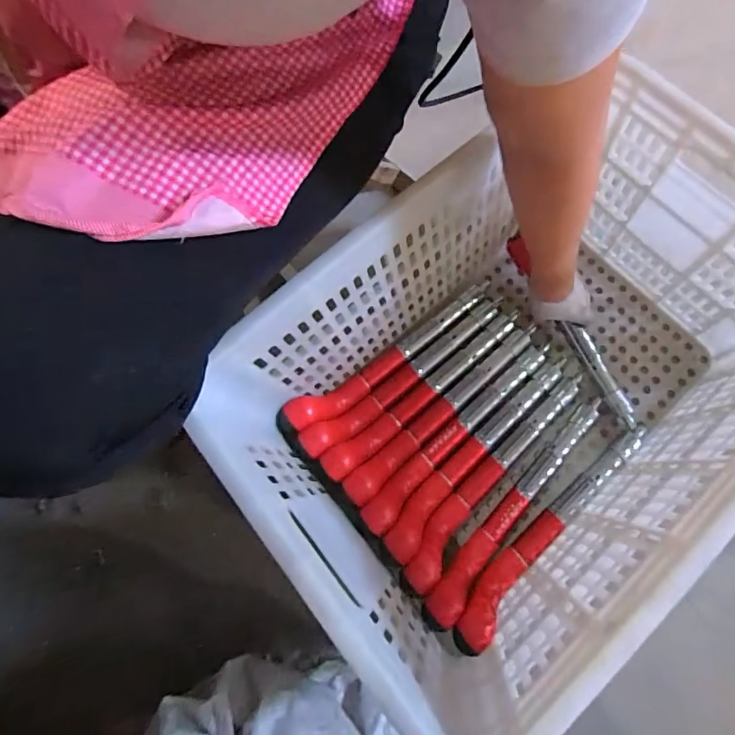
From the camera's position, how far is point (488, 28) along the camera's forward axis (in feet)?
0.714

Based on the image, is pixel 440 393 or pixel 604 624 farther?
pixel 440 393

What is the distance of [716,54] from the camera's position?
2.281 feet

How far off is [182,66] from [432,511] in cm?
50.1

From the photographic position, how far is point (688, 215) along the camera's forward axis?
47.5 cm

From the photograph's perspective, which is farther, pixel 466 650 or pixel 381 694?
pixel 466 650

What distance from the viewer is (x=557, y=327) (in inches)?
25.14

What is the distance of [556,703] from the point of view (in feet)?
1.045

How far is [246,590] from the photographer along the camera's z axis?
642 millimetres

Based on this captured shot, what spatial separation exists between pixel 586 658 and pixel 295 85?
424mm

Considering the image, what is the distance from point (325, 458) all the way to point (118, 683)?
361 millimetres

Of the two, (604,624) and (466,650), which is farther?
(466,650)

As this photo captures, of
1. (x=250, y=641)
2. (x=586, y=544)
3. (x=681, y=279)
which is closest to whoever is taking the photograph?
(x=586, y=544)

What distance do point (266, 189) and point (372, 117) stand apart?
0.470 feet

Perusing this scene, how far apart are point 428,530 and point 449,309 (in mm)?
285

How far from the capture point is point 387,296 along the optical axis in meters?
0.533

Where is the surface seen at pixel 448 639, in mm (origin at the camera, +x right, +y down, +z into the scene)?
(85, 264, 500)

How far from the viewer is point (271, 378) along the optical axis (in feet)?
1.637

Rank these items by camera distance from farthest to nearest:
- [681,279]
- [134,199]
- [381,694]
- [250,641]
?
[250,641] > [681,279] > [381,694] > [134,199]

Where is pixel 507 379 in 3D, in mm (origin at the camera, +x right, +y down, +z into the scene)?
(191, 14, 628)

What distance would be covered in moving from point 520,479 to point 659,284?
329mm

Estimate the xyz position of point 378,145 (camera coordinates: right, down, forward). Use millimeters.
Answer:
(11, -194, 399)

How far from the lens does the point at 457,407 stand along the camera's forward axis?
624 mm
